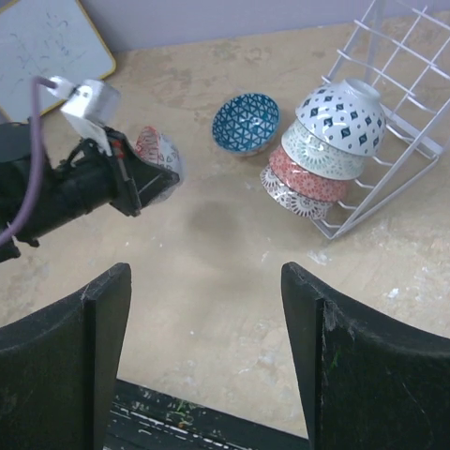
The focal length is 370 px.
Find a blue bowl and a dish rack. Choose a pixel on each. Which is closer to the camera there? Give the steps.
Blue bowl: at (246, 122), depth ≈ 66.1 cm
Dish rack: at (417, 140), depth ≈ 42.7 cm
Comparison: 42.7 < 66.1
Closer: dish rack
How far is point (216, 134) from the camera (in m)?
0.632
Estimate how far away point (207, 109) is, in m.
0.724
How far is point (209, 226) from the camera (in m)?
0.630
